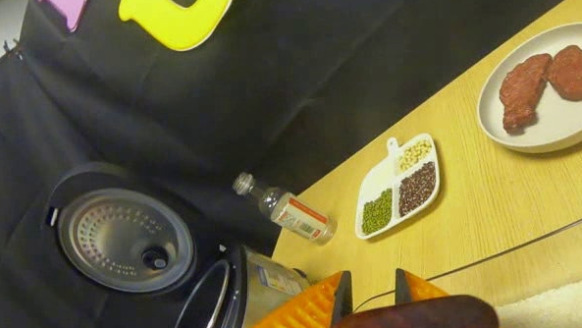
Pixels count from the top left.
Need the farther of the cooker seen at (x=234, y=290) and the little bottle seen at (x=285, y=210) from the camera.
the little bottle
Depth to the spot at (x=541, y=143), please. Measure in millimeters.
210 millimeters
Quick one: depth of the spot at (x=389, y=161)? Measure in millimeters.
513 millimeters
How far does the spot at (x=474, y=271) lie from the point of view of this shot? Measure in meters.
0.237 meters
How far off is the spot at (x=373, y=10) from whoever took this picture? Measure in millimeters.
487 millimeters
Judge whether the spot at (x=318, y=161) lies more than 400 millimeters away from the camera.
yep
